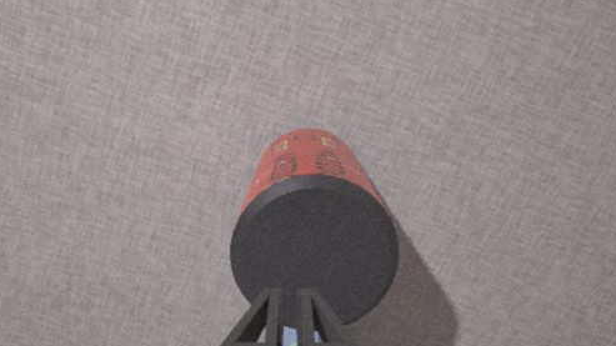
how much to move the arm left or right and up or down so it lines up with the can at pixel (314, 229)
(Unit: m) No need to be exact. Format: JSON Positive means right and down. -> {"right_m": 0.01, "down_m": 0.00}
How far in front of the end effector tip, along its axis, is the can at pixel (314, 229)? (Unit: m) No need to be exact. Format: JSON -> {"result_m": 0.04}
